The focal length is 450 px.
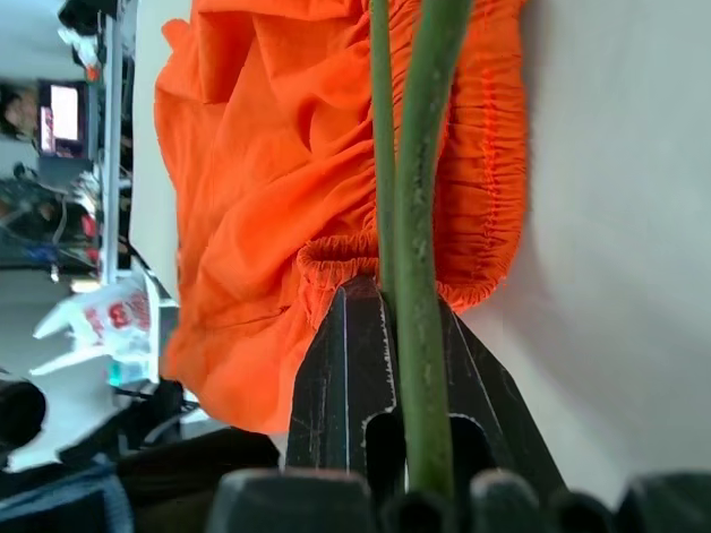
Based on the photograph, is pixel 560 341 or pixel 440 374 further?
pixel 560 341

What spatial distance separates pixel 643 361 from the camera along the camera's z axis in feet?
0.32

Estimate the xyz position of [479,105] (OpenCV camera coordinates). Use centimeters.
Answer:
(2.9, -3.7, 10.3)

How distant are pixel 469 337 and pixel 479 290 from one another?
0.140 feet

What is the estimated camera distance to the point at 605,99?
100 millimetres

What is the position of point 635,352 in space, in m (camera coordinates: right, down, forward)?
(0.062, 0.019, 0.098)

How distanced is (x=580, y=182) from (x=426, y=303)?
0.06 metres

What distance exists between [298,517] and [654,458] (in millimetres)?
89

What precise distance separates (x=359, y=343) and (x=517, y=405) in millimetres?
24

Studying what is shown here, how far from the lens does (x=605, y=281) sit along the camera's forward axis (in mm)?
102

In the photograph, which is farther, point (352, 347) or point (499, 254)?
point (499, 254)

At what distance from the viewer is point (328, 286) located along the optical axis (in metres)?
0.11

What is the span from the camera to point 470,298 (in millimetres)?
108

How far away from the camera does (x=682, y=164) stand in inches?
3.52

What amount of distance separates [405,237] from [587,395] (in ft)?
0.24

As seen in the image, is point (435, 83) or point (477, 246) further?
point (477, 246)

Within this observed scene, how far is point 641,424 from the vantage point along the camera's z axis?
0.319 feet

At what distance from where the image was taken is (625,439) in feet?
0.33

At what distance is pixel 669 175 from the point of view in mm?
91

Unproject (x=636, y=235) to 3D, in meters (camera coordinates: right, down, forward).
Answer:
(0.061, -0.007, 0.096)

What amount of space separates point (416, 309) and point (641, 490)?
0.107 ft
